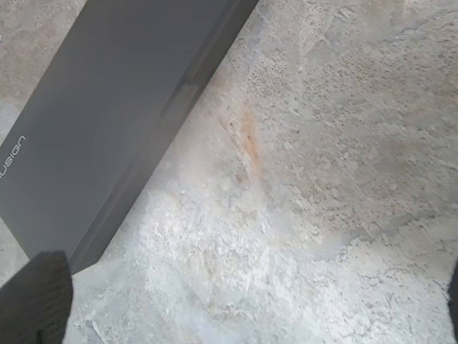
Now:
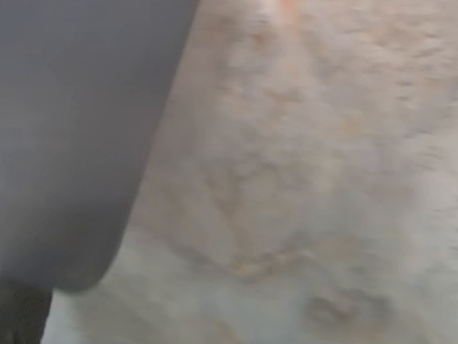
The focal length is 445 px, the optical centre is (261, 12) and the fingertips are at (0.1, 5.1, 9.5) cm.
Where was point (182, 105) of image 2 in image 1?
[197, 204]
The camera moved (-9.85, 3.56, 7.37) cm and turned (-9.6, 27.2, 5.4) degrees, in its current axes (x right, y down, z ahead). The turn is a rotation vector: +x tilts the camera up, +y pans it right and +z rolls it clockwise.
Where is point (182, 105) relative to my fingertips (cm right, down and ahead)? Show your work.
Match in image 1: (197, 204)
Lens distortion: small
Without the rotation = (197, 204) rotated by (9.6, -27.2, -5.4) degrees = (-22, 164)
Parallax in x = -22 - 182 = -204 px
Pixels from centre = -22 - 261 = -283 px
Depth = (focal length * move right - pixels from centre * move ahead) / parallax = (445 * (-9.85) - (-283) * 7.37) / (-204) = (-4383.25 - (-2085.71)) / (-204) = -2297.54 / (-204) = 11.3 cm
Right of the camera = (x - centre x) * depth / focal length = (182 - 261) * 11.3 / 445 = -2.0 cm
Down from the camera = (y - centre y) * depth / focal length = (105 - 12) * 11.3 / 445 = 2.4 cm
Offset = (right, down, depth) - fingertips = (-2.0, 2.4, 11.3) - (0.1, 5.1, 9.5) = (-2.1, -2.7, 1.8) cm
Between the fingers? no
